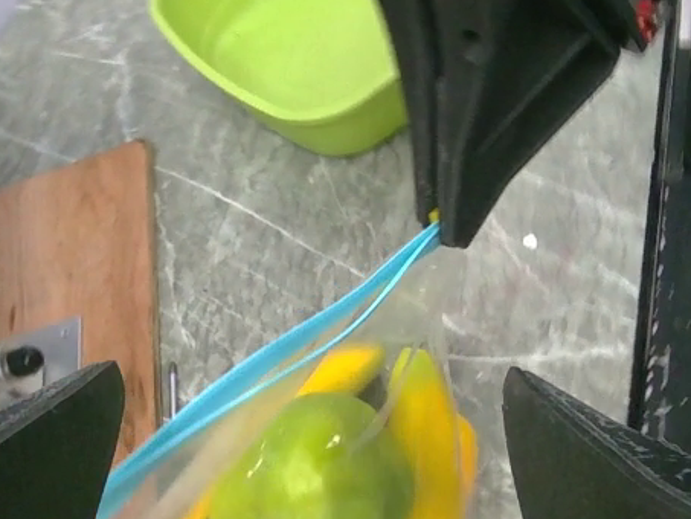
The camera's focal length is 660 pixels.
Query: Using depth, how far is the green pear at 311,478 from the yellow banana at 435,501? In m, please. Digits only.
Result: 0.070
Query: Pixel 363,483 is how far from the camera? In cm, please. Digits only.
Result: 25.7
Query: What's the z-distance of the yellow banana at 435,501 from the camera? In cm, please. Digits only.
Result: 29.2
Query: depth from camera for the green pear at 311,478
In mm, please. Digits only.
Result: 254
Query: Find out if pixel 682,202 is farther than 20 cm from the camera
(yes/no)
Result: Yes
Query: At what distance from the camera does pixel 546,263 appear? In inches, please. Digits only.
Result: 17.6
